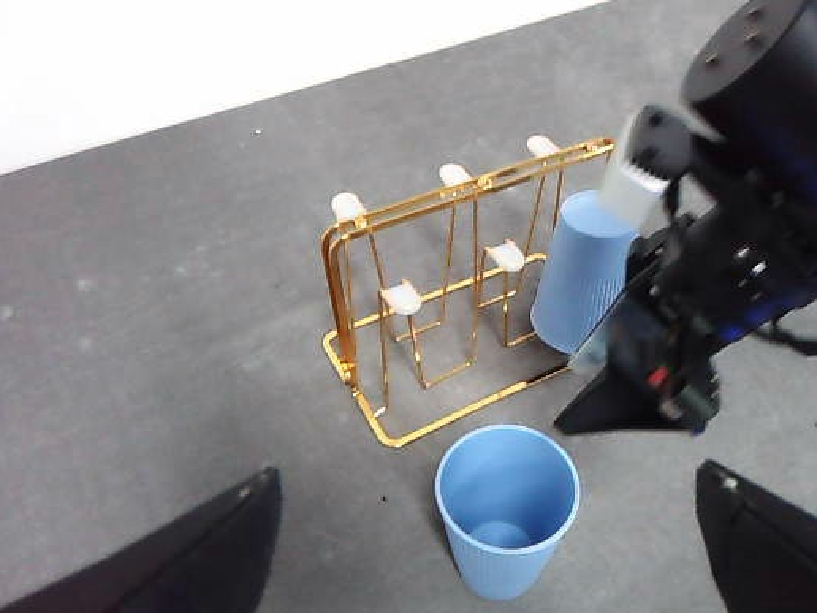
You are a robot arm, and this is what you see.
Q: Where does the racked cup at (581, 287) sit laterally compared with the fingertips?
A: Right: 6.8 cm
Q: Quick check: fingertips to the racked cup at (581, 287), along the approach axis, how far?
A: ~40.0 cm
